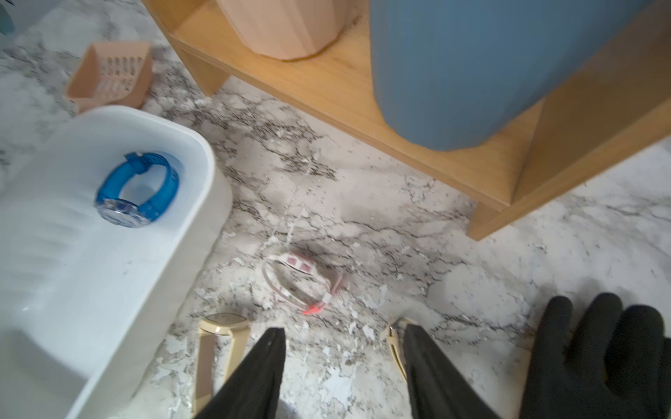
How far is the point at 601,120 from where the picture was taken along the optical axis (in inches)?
4.46

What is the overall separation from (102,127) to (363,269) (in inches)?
11.08

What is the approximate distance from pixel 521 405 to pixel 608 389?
0.065 m

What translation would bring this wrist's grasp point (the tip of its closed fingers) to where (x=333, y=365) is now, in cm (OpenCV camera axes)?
(-0.3, 7.5, 10.6)

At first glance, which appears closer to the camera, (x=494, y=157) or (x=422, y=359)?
(x=422, y=359)

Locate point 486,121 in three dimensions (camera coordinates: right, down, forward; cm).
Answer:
(8.6, -4.6, 13.4)

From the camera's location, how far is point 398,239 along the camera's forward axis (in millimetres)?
237

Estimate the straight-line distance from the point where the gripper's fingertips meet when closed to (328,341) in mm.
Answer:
127

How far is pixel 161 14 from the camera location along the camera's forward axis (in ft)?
0.728

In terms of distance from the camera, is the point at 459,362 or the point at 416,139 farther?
the point at 459,362

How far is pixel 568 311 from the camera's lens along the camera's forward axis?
7.70 inches

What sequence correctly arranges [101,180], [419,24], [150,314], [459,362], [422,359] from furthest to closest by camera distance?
[101,180] > [459,362] > [150,314] > [419,24] > [422,359]

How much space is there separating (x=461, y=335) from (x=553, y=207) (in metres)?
0.162

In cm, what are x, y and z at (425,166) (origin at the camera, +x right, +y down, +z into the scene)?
(7.0, -3.1, 18.5)

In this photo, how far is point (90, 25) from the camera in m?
0.361

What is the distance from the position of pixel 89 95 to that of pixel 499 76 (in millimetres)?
446

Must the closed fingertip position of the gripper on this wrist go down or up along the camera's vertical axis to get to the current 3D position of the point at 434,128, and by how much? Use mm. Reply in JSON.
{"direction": "up", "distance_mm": 100}

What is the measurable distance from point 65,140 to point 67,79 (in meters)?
0.197

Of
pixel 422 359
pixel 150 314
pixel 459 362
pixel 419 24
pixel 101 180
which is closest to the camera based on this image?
pixel 422 359

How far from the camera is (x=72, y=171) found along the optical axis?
0.225m

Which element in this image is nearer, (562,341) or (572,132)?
(572,132)

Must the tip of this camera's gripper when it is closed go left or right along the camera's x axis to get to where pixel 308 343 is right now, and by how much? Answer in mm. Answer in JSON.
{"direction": "left", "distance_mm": 25}

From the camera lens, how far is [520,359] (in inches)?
7.89

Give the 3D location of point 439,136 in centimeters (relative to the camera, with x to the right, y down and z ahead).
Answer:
(7.1, -4.6, 16.1)

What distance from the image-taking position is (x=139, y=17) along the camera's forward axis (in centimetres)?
36.6

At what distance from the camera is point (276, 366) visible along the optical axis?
88mm

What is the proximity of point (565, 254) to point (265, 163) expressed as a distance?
1.055 ft
